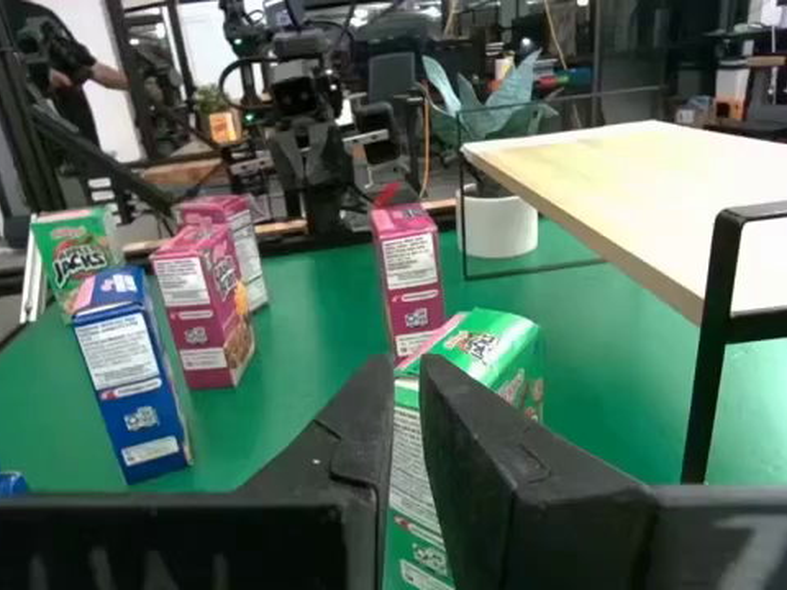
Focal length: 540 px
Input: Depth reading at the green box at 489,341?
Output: I'd estimate 218 mm.
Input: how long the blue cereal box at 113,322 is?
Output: I'd put the blue cereal box at 113,322 at 136 mm.
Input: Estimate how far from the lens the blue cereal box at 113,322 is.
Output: 303 mm, roughly.
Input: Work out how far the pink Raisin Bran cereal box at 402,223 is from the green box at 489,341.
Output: It's about 189 mm.
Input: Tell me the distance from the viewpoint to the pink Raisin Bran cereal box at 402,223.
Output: 392 mm or so.
